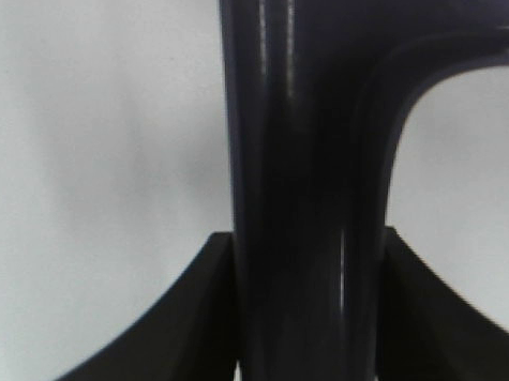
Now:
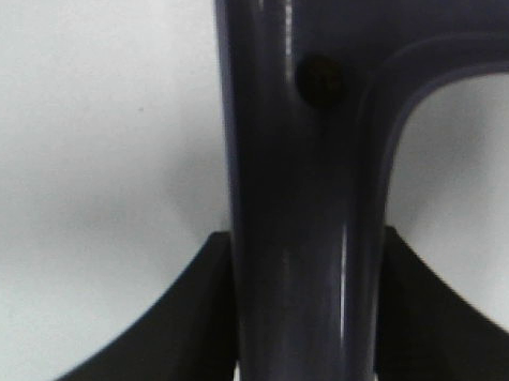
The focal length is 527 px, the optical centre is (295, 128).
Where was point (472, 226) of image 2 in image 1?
[466, 225]
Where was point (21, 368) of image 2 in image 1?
hidden
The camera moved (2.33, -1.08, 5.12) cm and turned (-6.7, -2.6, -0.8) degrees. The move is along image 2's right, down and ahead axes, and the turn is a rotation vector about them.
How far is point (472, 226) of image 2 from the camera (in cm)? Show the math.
Same point in image 1: (466, 225)
Lens distortion: small
Corrected for the turn = (466, 225) rotated by (6.7, 2.6, 0.8) degrees = (489, 166)
Disparity in y = 166 - 226 = -60 px
Pixels from centre = 166 - 128 = 38 px
Depth = (focal length · move down - pixels from centre · move ahead) / disparity = (527 · (-1.08) - 38 · 5.12) / (-60) = (-569.16 - 194.56) / (-60) = -763.72 / (-60) = 12.7 cm
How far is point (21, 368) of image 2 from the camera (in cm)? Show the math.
Same point in image 1: hidden, so can't triangulate
Estimated depth ≈ 14.5 cm
